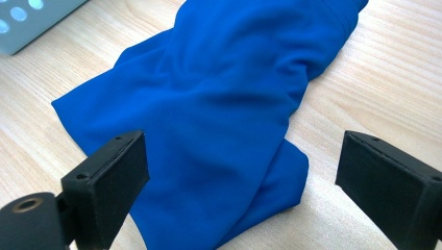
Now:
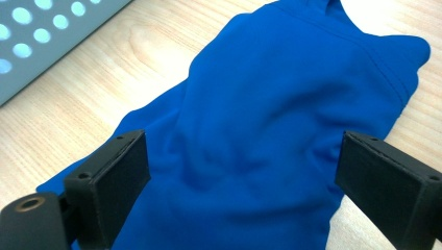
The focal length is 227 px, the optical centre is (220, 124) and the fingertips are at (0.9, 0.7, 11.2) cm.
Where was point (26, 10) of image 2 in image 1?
out of view
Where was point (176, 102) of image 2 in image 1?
[165, 40]
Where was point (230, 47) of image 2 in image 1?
out of view
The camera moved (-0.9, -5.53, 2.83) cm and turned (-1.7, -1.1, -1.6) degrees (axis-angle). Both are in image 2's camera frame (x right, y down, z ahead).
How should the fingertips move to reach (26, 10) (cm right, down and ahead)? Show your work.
Match in image 1: out of view, so can't triangulate
Estimated depth ≈ 13.3 cm
Right of the camera = (x − centre x) × depth ÷ focal length = (26 − 220) × 13.3 ÷ 227 = -11.4 cm
Down from the camera = (y − centre y) × depth ÷ focal length = (10 − 124) × 13.3 ÷ 227 = -6.7 cm
From the fingertips = (right, down, depth) − fingertips = (-11.4, -6.7, 13.3) − (0.9, 0.7, 11.2) = (-12.3, -7.4, 2.1) cm
Would closing now pinch that exact spot? no
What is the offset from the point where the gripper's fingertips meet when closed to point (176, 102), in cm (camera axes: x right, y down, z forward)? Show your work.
Match in image 1: (165, 40)
Lens distortion: small
Without the rotation = (165, 40) rotated by (1.7, 1.1, 1.6) degrees = (171, 31)
Disparity in y = 31 − 102 = -71 px
Pixels from centre = 31 − 124 = -93 px
Depth = (focal length × move down − pixels from centre × move ahead) ÷ disparity = (227 × (-5.53) − (-93) × 2.83) ÷ (-71) = (-1255.31 − (-263.19)) ÷ (-71) = -992.12 ÷ (-71) = 14.0 cm
Right of the camera = (x − centre x) × depth ÷ focal length = (176 − 220) × 14.0 ÷ 227 = -2.7 cm
Down from the camera = (y − centre y) × depth ÷ focal length = (102 − 124) × 14.0 ÷ 227 = -1.4 cm
From the fingertips = (right, down, depth) − fingertips = (-2.7, -1.4, 14.0) − (0.9, 0.7, 11.2) = (-3.6, -2.1, 2.8) cm
Would closing now pinch that exact spot? no
